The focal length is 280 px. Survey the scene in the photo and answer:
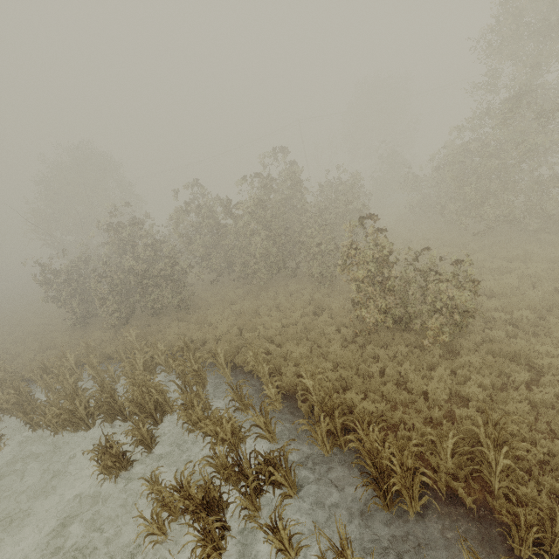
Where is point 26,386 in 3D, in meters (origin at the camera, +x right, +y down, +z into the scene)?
(-10.81, 4.57, 11.95)

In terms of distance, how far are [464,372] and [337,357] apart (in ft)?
12.3

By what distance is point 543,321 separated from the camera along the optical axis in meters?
9.07

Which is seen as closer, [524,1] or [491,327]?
[491,327]

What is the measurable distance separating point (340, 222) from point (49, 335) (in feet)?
68.0

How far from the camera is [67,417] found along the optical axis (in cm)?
964

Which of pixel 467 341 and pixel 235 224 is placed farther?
pixel 235 224

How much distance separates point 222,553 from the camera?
5816 millimetres

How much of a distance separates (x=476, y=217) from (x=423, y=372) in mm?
12195

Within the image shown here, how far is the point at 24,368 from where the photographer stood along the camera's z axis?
627 inches

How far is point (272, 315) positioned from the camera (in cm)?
1406

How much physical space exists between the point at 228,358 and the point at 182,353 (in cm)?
186

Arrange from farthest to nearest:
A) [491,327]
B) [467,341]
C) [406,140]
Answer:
1. [406,140]
2. [491,327]
3. [467,341]

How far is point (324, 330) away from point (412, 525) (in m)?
6.78

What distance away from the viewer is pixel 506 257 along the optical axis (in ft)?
44.2

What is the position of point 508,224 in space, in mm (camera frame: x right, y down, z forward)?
(13381, -3186, 16312)

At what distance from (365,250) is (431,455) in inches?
222

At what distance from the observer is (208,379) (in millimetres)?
11234

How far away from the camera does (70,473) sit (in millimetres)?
9148

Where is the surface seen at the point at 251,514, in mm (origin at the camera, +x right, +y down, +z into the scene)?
(-562, 4810, 5711)

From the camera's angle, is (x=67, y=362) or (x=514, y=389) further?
(x=67, y=362)

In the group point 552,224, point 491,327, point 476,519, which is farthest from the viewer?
point 552,224
